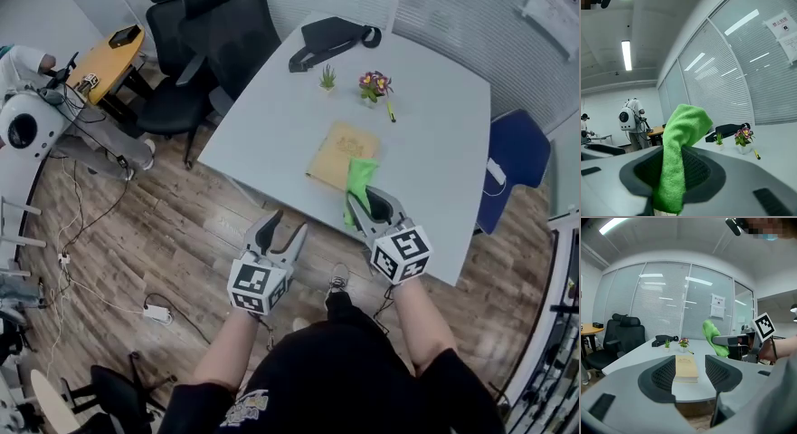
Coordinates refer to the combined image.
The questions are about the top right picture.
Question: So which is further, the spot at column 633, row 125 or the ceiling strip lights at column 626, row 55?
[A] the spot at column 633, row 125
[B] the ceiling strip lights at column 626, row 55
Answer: B

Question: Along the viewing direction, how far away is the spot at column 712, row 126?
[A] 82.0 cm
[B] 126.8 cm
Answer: B

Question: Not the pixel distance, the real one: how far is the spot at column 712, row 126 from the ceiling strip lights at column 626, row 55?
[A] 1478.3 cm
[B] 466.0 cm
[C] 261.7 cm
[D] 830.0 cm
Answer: C

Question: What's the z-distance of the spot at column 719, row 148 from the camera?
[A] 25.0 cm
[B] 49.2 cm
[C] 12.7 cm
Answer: B

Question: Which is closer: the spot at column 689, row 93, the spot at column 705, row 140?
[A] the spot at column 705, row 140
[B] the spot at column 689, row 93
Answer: A

